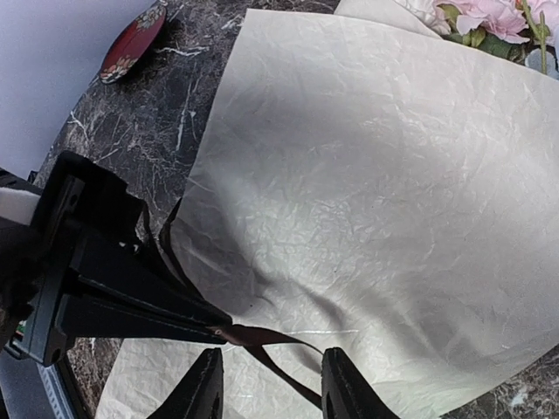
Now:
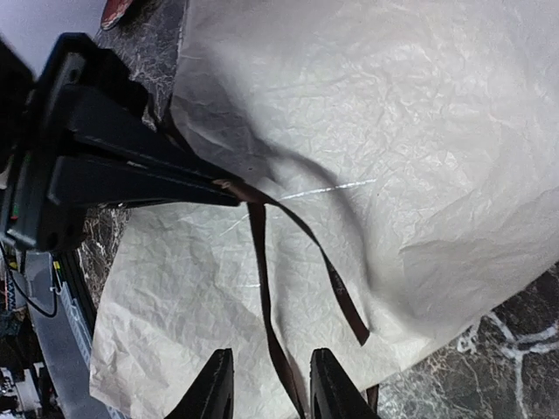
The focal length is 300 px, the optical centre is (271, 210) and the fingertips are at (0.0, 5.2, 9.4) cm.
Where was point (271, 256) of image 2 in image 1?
[263, 376]
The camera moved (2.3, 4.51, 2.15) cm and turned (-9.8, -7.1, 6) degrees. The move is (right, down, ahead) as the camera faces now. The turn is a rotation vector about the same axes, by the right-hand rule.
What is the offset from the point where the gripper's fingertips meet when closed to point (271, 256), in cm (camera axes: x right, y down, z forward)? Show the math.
Same point in image 1: (263, 376)
Lens distortion: too large to triangulate
Depth: about 14.3 cm
Right of the camera = (x - centre x) * depth / focal length = (271 - 271) * 14.3 / 300 = 0.0 cm
Down from the camera = (y - centre y) * depth / focal length = (256 - 210) * 14.3 / 300 = 2.2 cm
From the fingertips = (right, down, depth) - fingertips = (0.0, 2.2, 14.3) - (0.0, 5.2, 9.4) = (0.0, -3.0, 4.9) cm
If I closed now, would that point be between the fingertips? no
